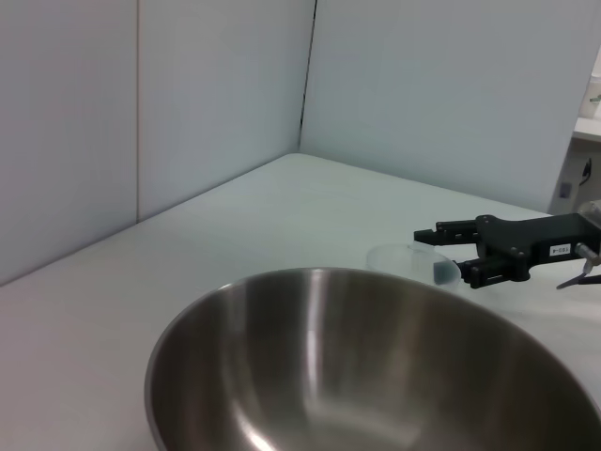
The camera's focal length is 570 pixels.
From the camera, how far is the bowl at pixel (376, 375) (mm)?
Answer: ~386 millimeters.
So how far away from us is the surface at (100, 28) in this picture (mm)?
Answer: ~508 millimeters.
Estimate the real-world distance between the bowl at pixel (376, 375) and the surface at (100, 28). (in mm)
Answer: ~375 millimeters.
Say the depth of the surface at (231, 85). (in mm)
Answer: ~724 millimeters.
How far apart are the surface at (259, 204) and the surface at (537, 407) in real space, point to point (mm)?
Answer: ~454 millimeters.
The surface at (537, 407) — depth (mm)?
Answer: ~318 millimeters.
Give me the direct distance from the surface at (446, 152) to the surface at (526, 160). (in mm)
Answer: ~110 millimeters.
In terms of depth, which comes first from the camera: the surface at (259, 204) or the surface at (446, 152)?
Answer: The surface at (259, 204).
